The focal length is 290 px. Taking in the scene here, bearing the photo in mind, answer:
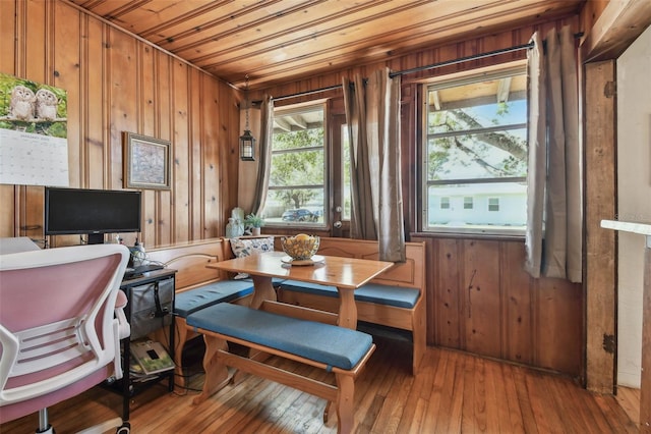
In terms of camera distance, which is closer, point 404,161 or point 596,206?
point 596,206

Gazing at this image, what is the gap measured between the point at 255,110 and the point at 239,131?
32 centimetres

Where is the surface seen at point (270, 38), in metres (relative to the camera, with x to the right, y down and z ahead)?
(-0.48, -1.53, 2.49)

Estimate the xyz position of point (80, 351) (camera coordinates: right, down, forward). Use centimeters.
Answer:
(-103, 57, 123)

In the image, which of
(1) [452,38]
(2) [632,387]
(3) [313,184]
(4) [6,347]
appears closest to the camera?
(4) [6,347]

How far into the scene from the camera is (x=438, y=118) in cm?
267

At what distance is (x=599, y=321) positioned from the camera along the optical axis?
1947mm

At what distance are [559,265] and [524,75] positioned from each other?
5.02ft

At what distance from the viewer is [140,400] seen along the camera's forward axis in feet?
6.06

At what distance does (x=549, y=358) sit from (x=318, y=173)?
258 centimetres

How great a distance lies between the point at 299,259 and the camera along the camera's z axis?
2.06 meters

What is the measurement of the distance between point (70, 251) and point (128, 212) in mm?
1124

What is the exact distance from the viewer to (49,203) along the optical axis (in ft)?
5.67

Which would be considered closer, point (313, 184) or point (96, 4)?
point (96, 4)

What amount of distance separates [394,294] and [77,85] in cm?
281

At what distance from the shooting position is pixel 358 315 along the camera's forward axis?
237cm

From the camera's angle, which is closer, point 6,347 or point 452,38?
point 6,347

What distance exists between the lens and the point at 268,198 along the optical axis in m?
3.53

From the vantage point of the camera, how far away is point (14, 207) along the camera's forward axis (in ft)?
5.92

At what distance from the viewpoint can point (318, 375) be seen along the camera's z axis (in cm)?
215

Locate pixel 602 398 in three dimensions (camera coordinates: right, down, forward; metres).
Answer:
(1.79, 1.17, 1.88)

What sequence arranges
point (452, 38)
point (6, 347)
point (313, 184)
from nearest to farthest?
point (6, 347), point (452, 38), point (313, 184)

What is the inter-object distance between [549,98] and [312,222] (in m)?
2.32
